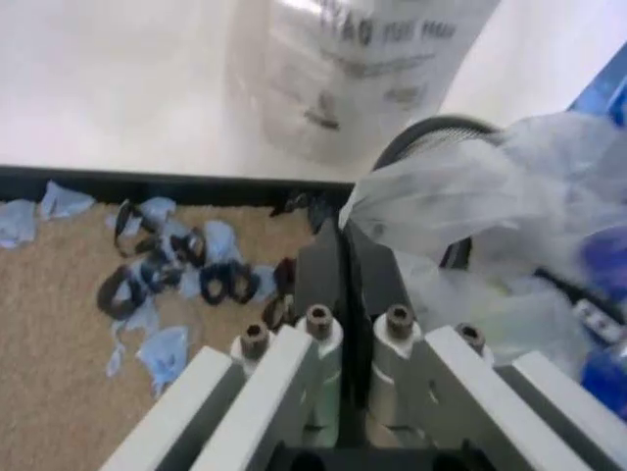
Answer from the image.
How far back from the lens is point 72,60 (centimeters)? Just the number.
34.1
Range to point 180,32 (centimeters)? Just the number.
35.1
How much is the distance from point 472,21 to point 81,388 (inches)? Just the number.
23.4
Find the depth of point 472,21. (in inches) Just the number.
15.9
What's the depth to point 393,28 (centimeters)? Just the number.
31.8
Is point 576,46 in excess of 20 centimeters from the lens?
Yes
